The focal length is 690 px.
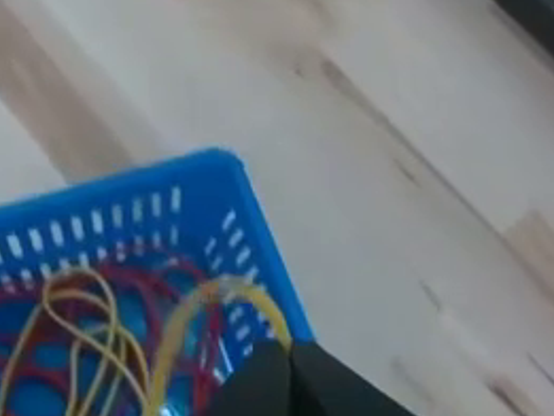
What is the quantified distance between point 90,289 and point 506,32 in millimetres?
242

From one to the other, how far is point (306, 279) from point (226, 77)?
0.099 meters

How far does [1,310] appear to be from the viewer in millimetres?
240

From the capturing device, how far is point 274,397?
0.083 m

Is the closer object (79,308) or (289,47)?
(79,308)

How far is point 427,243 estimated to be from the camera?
0.993ft

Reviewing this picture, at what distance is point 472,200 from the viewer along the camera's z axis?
0.316 meters

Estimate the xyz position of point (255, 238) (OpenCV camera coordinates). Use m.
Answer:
(-0.007, 0.010, 0.226)

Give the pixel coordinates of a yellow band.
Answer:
(247, 291)

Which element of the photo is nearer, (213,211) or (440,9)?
(213,211)

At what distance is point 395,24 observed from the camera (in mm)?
345

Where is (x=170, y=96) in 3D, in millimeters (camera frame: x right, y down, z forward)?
(-47, -48, 303)

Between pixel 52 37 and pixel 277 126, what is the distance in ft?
0.350

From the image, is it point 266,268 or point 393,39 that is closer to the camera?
point 266,268

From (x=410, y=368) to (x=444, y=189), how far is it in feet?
0.272

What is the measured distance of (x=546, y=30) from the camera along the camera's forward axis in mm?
354

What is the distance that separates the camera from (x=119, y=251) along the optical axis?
0.831 ft

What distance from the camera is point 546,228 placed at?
0.318 meters
